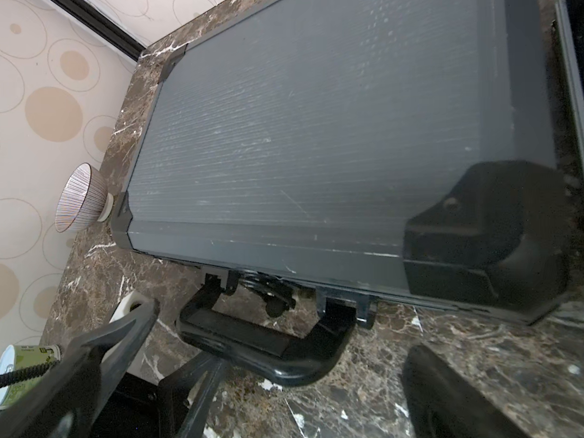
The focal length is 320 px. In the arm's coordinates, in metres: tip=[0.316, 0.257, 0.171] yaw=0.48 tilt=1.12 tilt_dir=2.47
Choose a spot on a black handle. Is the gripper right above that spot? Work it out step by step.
Black handle: pixel (292, 360)
Spot straight below the gripper: (334, 366)
Gap right in the image ≈ -0.035 m
Gap up in the image ≈ 0.002 m
Image right, in the arm's axes = (cos(yaw), sin(yaw)) = (cos(0.48), sin(0.48)) = (0.887, 0.462)
Image up, in the arm's axes = (-sin(yaw), cos(yaw)) = (-0.462, 0.887)
Move = gap right · image right + gap up · image up = -0.035 · (0.887, 0.462) + 0.002 · (-0.462, 0.887) = (-0.032, -0.014) m
Target = tip + move = (0.316, 0.257) + (-0.032, -0.014) = (0.284, 0.243) m
Length of the move = √((-0.032)² + (-0.014)²) = 0.035 m
Lined up (within 0.02 m)? 0.035 ≥ 0.02, so no
